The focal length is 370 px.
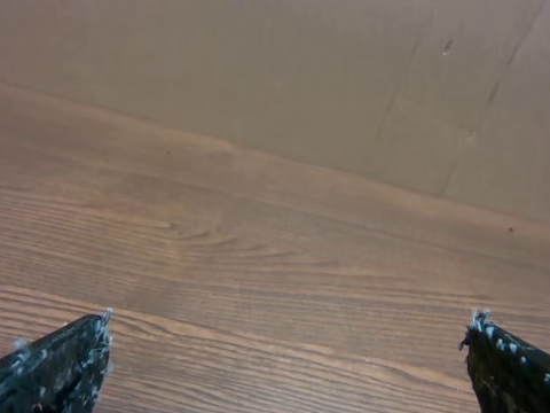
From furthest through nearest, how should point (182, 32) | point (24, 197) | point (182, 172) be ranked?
point (182, 32)
point (182, 172)
point (24, 197)

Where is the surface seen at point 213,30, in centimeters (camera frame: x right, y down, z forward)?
(-8.7, -25.3, 54.0)

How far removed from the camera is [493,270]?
468 millimetres

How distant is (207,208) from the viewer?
0.438m

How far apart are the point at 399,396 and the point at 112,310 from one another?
0.231 metres

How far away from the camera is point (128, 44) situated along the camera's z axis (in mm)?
558

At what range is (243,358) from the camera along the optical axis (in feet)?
0.920

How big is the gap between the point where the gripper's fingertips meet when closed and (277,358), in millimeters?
209

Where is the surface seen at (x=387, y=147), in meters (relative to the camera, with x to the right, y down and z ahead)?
(0.187, -0.097, 0.607)

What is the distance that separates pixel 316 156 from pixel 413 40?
0.224 metres

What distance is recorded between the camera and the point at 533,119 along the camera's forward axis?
56.7cm

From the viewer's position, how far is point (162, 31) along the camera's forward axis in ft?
1.790

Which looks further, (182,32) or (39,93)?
(39,93)

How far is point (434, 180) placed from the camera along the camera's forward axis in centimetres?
62.9

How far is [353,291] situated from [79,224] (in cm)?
27.5

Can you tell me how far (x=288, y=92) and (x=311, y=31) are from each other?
0.092m

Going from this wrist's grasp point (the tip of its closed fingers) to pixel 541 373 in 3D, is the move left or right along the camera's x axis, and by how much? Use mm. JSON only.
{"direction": "right", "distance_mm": 46}

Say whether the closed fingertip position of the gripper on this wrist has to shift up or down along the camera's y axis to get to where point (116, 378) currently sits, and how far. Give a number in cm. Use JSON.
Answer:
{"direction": "down", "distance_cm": 7.8}

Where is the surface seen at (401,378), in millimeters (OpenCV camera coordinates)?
(103, 140, 296)

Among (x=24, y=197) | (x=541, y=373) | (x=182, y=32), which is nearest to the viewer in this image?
(x=541, y=373)

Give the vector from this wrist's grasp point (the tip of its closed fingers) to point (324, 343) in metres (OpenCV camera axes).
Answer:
(0.038, 0.081, 0.214)

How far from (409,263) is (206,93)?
39.1 centimetres

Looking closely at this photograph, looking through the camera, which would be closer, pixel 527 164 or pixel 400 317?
pixel 400 317

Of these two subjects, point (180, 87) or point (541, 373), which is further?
point (180, 87)

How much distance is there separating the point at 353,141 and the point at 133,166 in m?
0.338

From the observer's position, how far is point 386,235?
0.479 meters

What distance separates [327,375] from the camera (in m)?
0.283
